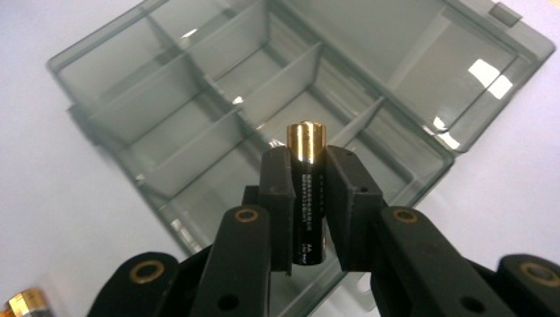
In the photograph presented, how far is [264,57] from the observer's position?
211 mm

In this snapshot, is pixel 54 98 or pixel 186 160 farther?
pixel 54 98

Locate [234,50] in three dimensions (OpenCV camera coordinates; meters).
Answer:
(-0.031, -0.073, 0.195)

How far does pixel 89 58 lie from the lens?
0.571ft

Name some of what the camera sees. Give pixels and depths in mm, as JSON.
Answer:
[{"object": "black battery", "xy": [307, 198], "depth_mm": 90}]

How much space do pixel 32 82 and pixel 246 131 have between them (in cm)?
16.6

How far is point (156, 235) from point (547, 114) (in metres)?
0.270

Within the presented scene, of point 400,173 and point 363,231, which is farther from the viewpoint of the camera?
point 400,173

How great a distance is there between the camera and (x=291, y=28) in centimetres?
19.1

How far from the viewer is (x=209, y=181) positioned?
18.2 cm

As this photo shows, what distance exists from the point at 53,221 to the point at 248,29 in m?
0.173

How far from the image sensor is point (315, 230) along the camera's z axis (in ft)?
0.295

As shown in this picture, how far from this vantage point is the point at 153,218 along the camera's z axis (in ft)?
0.581

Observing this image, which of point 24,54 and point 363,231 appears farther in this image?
point 24,54

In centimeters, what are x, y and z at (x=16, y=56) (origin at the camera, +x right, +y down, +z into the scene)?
(-19.8, -7.7, 21.5)

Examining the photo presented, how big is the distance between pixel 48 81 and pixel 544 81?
0.358 meters

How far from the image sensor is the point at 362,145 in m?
0.188

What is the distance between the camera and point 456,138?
7.47 inches
